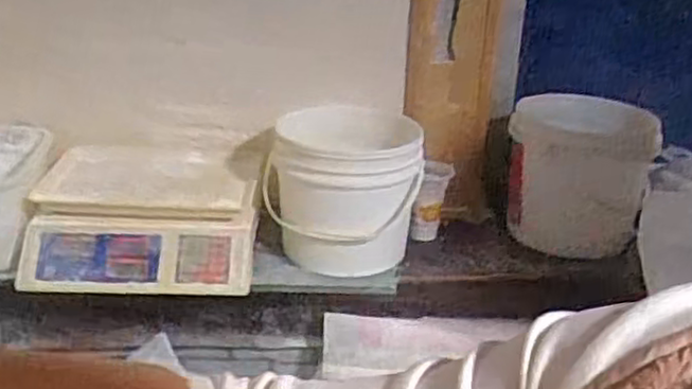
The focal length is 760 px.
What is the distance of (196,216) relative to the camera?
1.187 metres

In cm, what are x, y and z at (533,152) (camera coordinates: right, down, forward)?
(33.8, -7.7, 137.8)

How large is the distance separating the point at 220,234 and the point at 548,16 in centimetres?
75.1

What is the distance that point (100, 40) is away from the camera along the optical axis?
4.104 ft

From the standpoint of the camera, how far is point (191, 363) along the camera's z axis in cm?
130.7

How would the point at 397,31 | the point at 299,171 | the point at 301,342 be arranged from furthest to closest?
the point at 397,31, the point at 301,342, the point at 299,171

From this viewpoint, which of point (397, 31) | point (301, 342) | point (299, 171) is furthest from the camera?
point (397, 31)

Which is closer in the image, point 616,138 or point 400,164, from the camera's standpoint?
point 400,164

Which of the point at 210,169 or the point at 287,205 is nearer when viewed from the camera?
the point at 287,205

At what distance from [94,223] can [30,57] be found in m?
0.307

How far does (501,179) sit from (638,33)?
439 millimetres

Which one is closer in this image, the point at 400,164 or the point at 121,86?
the point at 400,164

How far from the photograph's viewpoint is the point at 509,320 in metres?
1.325

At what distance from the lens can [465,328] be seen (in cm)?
130.0

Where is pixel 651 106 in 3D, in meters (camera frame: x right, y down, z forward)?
(0.566, -0.163, 1.415)

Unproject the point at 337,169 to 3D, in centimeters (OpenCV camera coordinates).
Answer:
(-1.3, -3.8, 113.6)

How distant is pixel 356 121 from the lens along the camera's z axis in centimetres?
133.3

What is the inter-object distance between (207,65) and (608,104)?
29.17 inches

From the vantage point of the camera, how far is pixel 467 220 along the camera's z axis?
1339mm

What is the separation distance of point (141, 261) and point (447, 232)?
516 millimetres

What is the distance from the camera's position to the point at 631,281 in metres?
1.331

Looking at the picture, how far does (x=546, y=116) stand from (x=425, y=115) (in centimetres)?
24.7

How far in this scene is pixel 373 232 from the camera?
1.186m
